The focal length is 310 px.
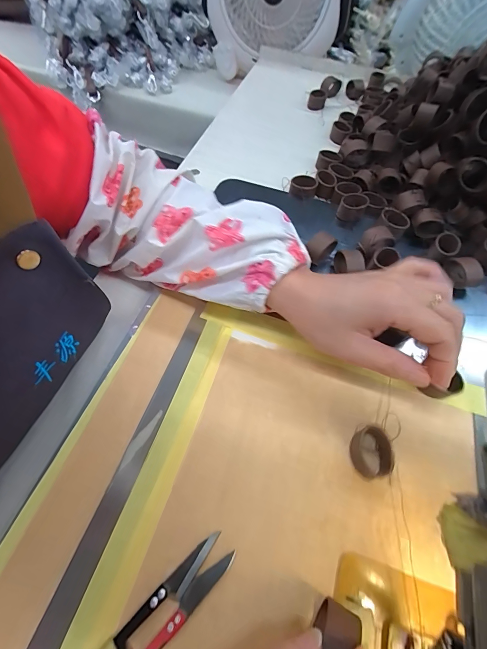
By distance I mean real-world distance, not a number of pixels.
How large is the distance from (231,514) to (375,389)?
0.14 m

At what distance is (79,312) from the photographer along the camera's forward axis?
0.704 ft

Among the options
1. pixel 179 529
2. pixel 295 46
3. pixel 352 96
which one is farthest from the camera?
pixel 295 46

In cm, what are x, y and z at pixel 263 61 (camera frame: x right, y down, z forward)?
(3.8, -49.5, 57.9)

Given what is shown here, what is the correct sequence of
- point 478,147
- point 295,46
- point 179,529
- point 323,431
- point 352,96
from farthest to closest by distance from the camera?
point 295,46 > point 352,96 > point 478,147 > point 323,431 > point 179,529

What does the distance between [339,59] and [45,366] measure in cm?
75.8

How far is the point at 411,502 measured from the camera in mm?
206

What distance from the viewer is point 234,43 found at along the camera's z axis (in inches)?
22.55

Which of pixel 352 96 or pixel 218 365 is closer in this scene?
pixel 218 365

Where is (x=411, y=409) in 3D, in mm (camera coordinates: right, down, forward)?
(130, 66, 237)

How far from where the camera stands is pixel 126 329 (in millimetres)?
268

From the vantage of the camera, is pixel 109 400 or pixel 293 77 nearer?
pixel 109 400

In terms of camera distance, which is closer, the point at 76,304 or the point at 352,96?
the point at 76,304

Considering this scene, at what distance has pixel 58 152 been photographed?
7.74 inches

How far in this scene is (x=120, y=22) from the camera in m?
0.54

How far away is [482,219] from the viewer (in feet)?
1.08

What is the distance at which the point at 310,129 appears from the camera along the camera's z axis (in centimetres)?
48.3

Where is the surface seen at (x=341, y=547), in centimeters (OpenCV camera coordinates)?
(6.0, 13.8, 19.0)

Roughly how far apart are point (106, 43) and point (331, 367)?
0.71m

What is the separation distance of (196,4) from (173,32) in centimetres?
7.0

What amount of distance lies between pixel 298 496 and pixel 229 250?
0.571 ft

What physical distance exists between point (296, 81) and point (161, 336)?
540 mm

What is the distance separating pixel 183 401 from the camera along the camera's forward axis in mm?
234
